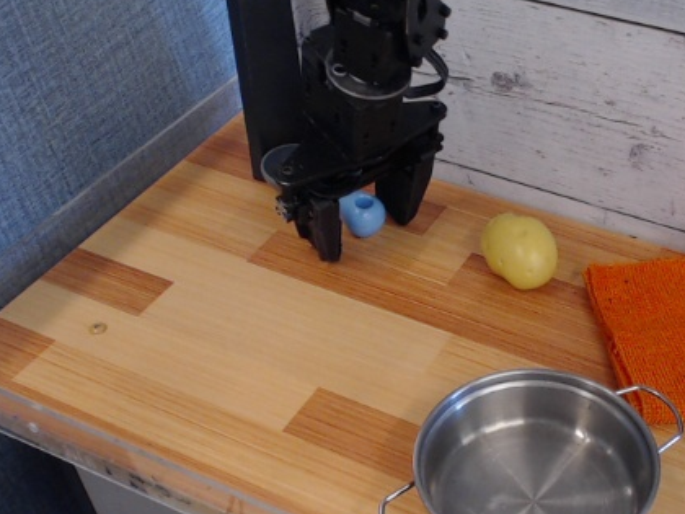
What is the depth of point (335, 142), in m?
0.488
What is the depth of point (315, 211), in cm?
48.6
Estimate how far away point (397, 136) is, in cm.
49.0
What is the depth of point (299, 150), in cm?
48.3
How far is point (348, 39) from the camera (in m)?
0.436
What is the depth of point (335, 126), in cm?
48.0
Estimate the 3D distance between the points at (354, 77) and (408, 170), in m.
0.078
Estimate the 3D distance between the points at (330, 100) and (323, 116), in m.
0.015
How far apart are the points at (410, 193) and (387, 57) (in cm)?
10.9
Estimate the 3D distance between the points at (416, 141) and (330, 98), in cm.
5.9
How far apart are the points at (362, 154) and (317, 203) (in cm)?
3.3
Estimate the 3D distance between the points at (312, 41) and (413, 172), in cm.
8.6
